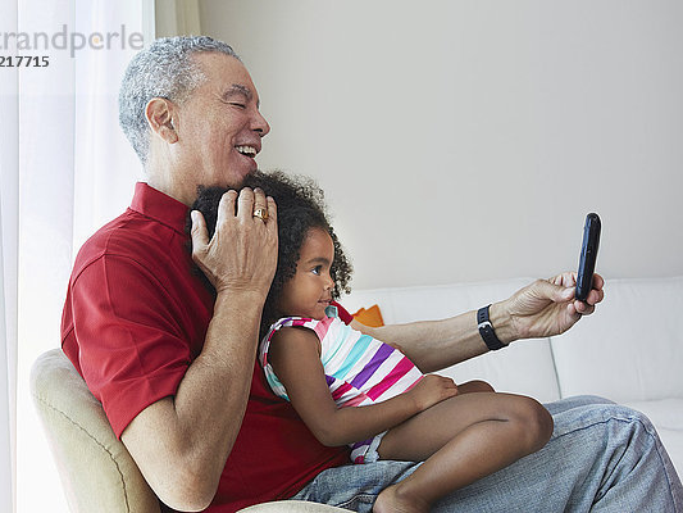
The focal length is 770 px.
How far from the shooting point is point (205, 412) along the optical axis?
3.22 feet

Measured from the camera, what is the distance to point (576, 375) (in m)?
2.94

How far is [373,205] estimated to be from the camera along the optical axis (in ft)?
11.0

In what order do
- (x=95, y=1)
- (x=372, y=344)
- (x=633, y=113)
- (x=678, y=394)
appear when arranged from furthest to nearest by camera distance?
(x=633, y=113), (x=678, y=394), (x=95, y=1), (x=372, y=344)

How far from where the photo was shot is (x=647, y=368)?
3003mm

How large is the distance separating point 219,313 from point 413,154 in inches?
93.7

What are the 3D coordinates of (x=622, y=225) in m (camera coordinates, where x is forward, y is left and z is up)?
(3.50, -1.28, 0.14)

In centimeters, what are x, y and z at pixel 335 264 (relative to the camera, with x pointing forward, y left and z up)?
(160, 1, -2)

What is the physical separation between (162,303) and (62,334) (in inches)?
7.9

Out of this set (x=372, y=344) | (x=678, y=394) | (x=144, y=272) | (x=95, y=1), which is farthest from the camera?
(x=678, y=394)

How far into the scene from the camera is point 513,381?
9.30 ft

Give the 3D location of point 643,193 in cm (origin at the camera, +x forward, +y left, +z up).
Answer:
(352, -139, 29)

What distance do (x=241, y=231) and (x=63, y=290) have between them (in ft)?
1.68

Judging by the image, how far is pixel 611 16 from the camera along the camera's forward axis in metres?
3.53

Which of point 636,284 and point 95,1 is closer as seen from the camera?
point 95,1

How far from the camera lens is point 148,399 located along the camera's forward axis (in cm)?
96

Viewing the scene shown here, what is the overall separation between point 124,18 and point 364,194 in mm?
1456

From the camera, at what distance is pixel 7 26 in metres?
1.20

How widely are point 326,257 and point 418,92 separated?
2154 millimetres

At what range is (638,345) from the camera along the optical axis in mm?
3050

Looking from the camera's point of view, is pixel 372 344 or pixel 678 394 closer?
pixel 372 344

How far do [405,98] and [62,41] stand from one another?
6.72ft

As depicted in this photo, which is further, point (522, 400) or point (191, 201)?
point (191, 201)
